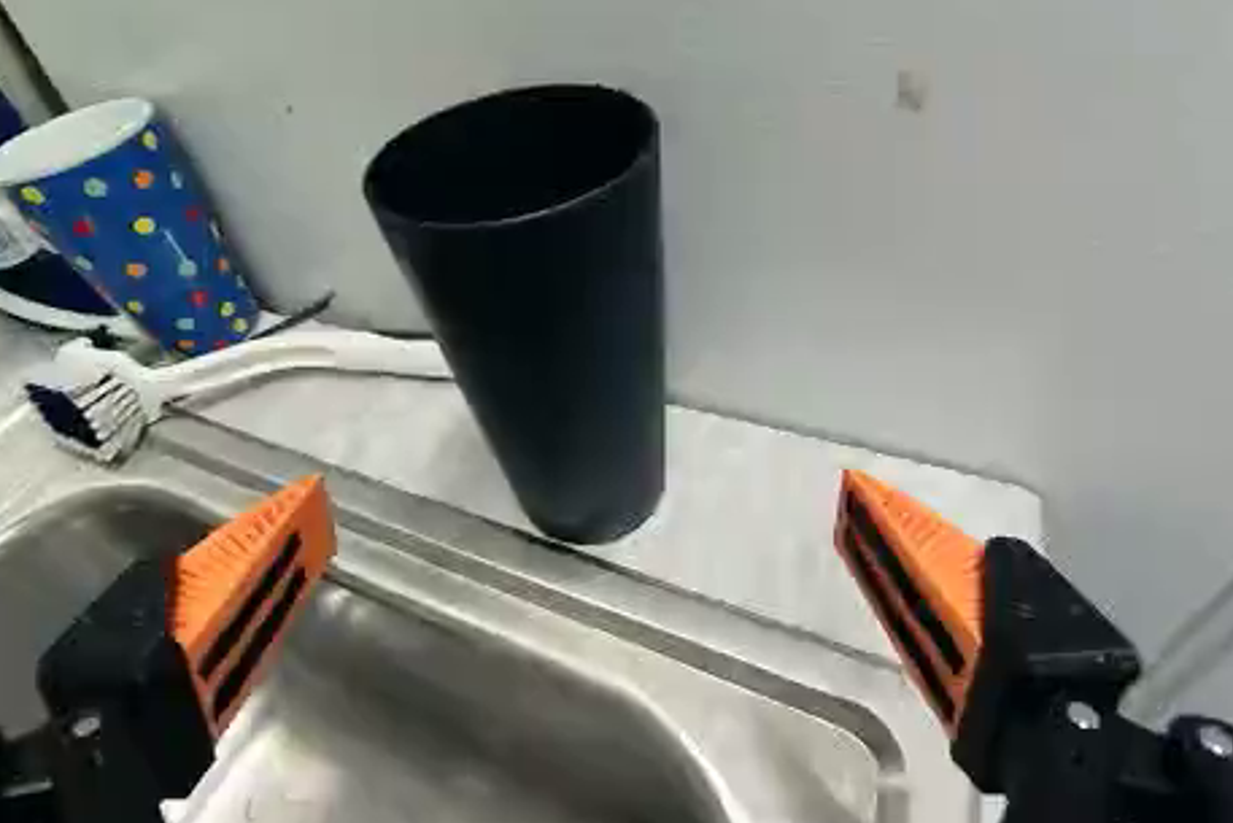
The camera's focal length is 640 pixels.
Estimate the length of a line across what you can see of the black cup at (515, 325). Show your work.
Real size: about 16.5 cm
Edges: (508, 91), (522, 509)
Size in pixels = sqrt((522 - 508)^2 + (509 - 91)^2) = 418 px
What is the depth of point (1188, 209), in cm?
18.1
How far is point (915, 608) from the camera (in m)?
0.138
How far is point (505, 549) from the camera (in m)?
0.284
